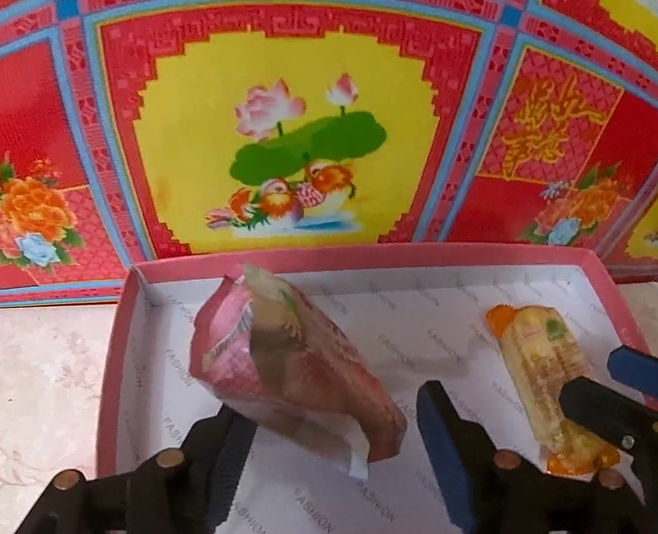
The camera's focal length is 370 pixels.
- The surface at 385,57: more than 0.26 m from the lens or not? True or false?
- false
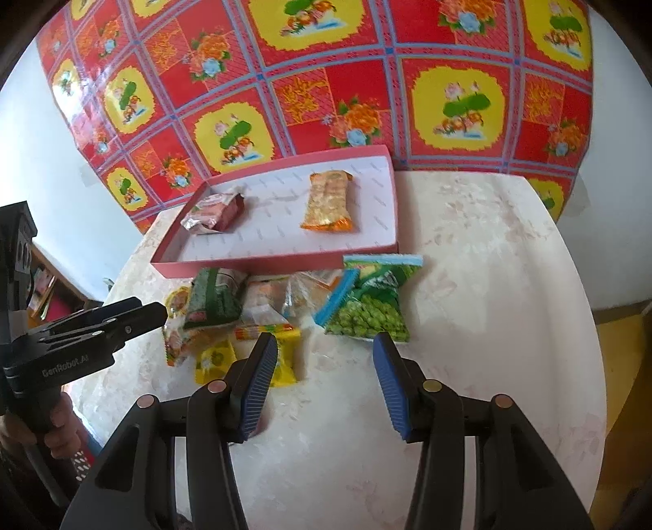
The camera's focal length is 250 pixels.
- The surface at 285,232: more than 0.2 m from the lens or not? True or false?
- true
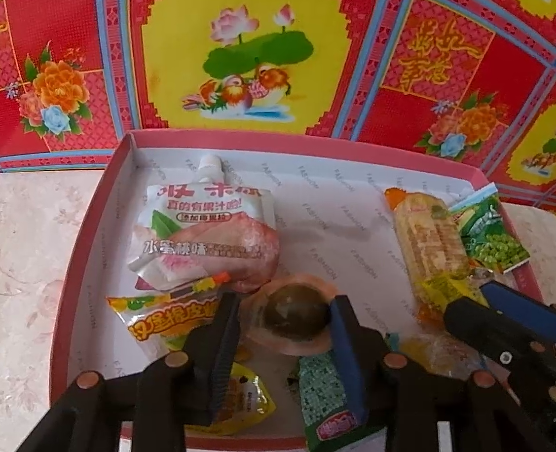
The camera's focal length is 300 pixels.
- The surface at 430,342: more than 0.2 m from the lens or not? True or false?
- false
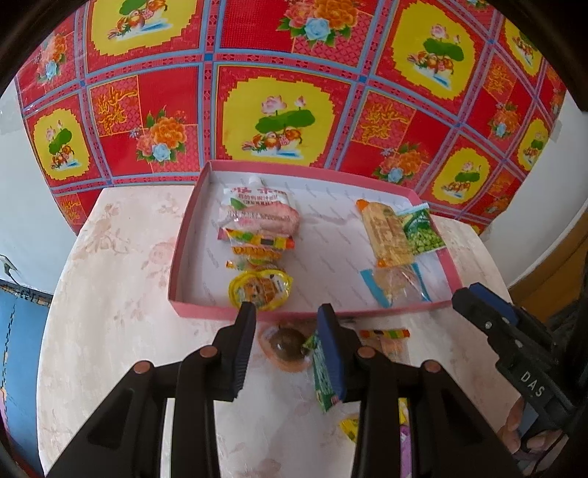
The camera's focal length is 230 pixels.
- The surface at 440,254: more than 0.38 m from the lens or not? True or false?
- false
